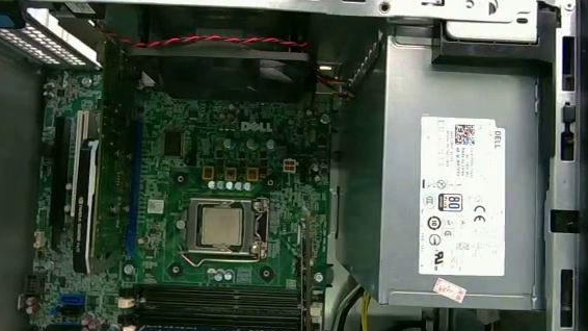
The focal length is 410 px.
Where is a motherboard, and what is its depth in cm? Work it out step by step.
Position in the image: (175, 201)
Endpoints: (39, 203), (326, 236)
Apparent span = sqrt((326 - 39)^2 + (236 - 203)^2) = 289 px
Actual span: about 24.1 cm
Depth = focal length * actual span / apparent span = 410 * 24.1 / 289 = 34.2 cm
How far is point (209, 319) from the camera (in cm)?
33.3
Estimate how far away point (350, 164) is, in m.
0.30
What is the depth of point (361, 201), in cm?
25.5
